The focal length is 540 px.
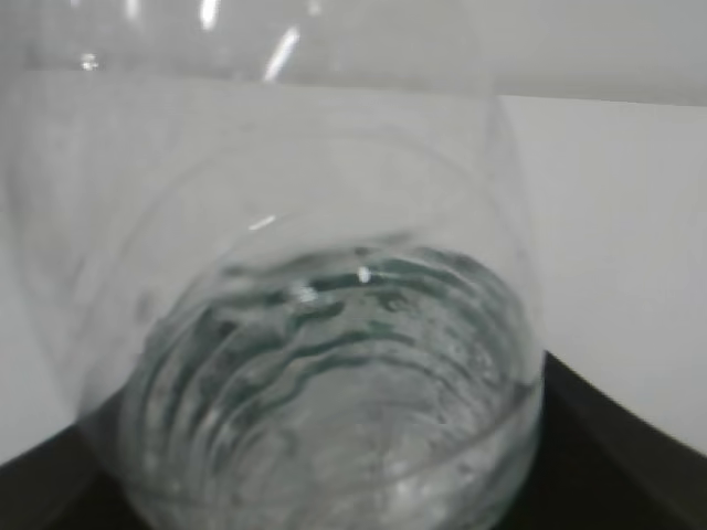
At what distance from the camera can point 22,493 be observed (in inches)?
2.59

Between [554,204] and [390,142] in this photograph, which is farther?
[390,142]

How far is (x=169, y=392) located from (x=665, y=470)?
7.8 centimetres

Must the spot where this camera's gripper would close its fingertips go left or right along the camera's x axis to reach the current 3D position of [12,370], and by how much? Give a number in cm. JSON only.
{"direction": "left", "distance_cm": 14.5}

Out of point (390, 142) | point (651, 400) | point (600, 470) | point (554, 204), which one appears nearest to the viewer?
point (600, 470)

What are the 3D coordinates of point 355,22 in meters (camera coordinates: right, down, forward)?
(-0.001, -0.163, 0.398)

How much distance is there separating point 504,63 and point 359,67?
0.101m

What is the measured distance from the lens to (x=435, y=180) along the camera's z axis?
29.0 centimetres

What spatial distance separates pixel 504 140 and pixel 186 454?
25.6 cm

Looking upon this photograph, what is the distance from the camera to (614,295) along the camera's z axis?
0.657 feet

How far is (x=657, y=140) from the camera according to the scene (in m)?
0.280

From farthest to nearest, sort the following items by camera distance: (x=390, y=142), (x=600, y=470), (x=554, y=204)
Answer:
(x=390, y=142) → (x=554, y=204) → (x=600, y=470)

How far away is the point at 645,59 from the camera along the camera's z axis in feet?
1.040

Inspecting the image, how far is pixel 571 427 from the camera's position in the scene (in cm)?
8.5

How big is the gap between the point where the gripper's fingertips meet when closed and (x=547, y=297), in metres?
0.112

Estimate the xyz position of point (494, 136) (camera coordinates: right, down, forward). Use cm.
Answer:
(8.1, -6.3, 31.6)

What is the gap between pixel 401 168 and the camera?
30.4 centimetres

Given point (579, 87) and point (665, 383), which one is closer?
point (665, 383)

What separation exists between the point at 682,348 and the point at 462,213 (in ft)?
0.370

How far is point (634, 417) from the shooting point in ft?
0.279

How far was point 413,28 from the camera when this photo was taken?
38.2 cm

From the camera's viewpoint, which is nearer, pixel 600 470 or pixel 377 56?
pixel 600 470

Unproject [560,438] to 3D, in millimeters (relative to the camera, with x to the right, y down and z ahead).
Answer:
(34, 32, 90)

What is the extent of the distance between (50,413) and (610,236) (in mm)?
232

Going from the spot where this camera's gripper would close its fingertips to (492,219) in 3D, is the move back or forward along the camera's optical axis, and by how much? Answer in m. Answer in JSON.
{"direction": "forward", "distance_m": 0.134}

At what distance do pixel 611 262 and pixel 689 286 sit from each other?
0.091 ft

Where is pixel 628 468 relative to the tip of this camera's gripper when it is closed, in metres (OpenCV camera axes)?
(0.036, 0.003, -0.051)
